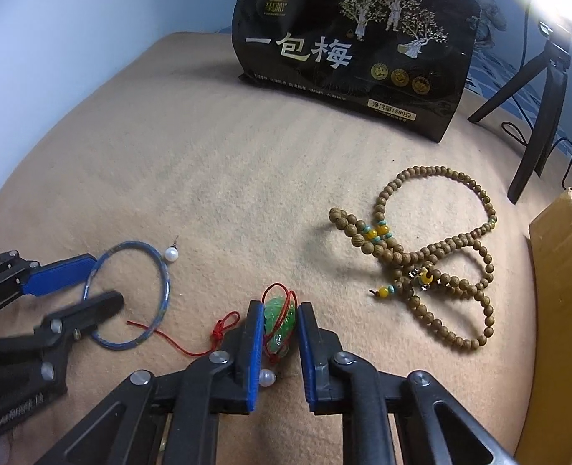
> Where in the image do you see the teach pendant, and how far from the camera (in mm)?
Not in this picture.
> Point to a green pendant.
x=280, y=318
